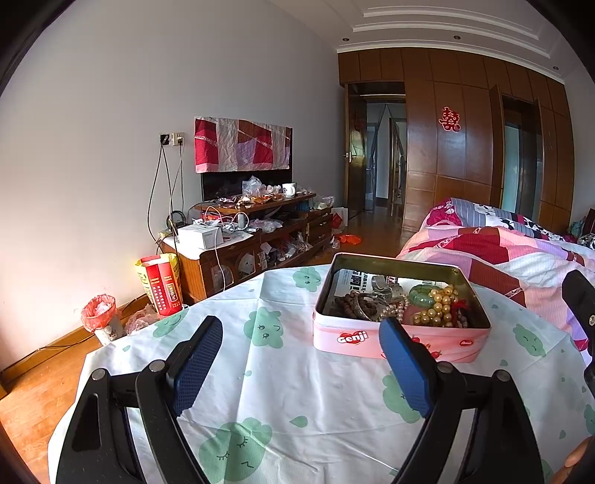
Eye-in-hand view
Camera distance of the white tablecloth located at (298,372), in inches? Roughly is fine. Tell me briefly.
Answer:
The distance from the camera to the white tablecloth located at (298,372) is 8 inches.
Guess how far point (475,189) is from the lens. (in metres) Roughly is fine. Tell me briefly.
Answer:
The camera is separated from point (475,189) by 2.15 metres.
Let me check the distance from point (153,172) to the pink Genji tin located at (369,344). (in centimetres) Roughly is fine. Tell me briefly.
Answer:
The estimated distance from the pink Genji tin located at (369,344) to point (153,172) is 143 centimetres.
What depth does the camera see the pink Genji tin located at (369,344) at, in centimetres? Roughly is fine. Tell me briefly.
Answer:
The camera sees the pink Genji tin located at (369,344) at a depth of 21 centimetres.
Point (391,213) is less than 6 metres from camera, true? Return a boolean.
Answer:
true
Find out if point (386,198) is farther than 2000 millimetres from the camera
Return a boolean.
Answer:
true
